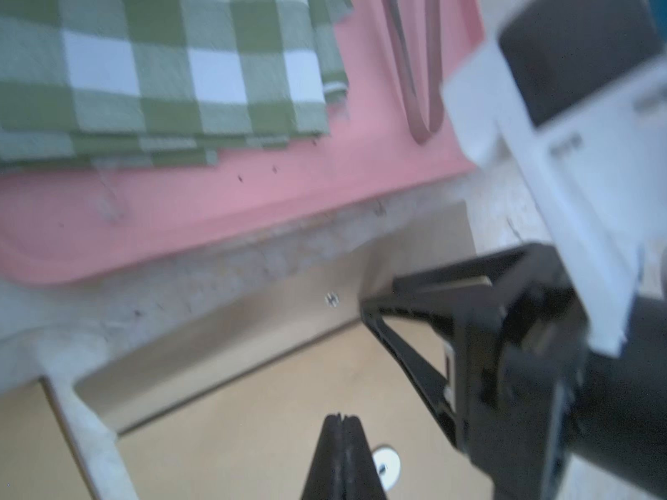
Checking: how far is pixel <570, 140> from my camera right now, in cm? Tell me briefly.
=> Pixel <570, 140> lies at roughly 6.8 cm from the camera.
What's the camera's distance to pixel <575, 204>, in cm? Tell me briefly.
=> The camera sees pixel <575, 204> at a depth of 7.0 cm.
Let me know the depth of pixel <520, 85>. Report lengths in cm. Tell me briefly.
=> Pixel <520, 85> appears at a camera distance of 6.9 cm.
i need the depth for pixel <305, 418>
Report lengths in cm. Tell me briefly.
=> From the viewpoint of this photo, pixel <305, 418> is 15.4 cm away.
Can you tell how far pixel <232, 31> is from the camera, in cm? Tell me briefly.
=> Relative to the camera, pixel <232, 31> sits at a depth of 14.3 cm.
Estimate how far from the lens pixel <188, 393> is. Report lengths in cm. Tell me briefly.
=> The depth of pixel <188, 393> is 13.6 cm.
Next, the distance between pixel <188, 393> and pixel <570, 140>. Report lengths in cm. Tell me briefly.
=> The 3D distance between pixel <188, 393> and pixel <570, 140> comes to 17.3 cm.
